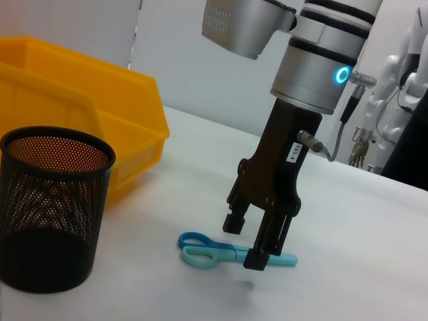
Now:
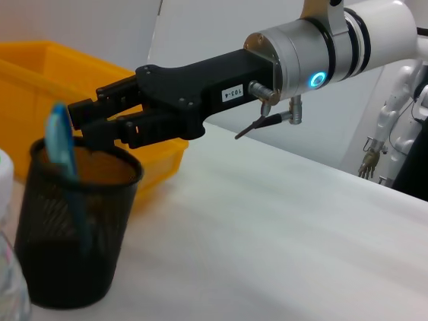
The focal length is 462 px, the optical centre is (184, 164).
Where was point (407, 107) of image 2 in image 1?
[394, 95]
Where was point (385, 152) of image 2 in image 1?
[373, 141]
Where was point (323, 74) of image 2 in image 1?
moved
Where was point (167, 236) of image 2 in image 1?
[147, 223]
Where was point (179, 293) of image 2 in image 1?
[157, 276]
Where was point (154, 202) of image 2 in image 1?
[135, 192]
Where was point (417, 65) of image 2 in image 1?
[403, 54]
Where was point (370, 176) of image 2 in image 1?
[360, 166]
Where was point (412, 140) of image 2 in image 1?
[400, 128]
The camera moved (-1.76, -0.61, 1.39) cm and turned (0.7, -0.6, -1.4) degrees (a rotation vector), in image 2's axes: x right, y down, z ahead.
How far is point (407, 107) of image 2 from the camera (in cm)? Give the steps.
Match in image 1: (394, 95)
Lens distortion: small
Without the rotation = (394, 95) rotated by (-0.7, 0.6, 1.4) degrees = (401, 106)
Disparity in x = 401 - 407 = -6 px, too small to triangulate
Estimated depth ~ 217.3 cm
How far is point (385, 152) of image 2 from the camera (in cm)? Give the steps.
Match in image 1: (373, 141)
Lens distortion: small
Without the rotation = (373, 141) rotated by (-0.7, 0.6, 1.4) degrees = (379, 151)
Disparity in x = 379 - 385 = -6 px, too small to triangulate
Estimated depth ~ 236.2 cm
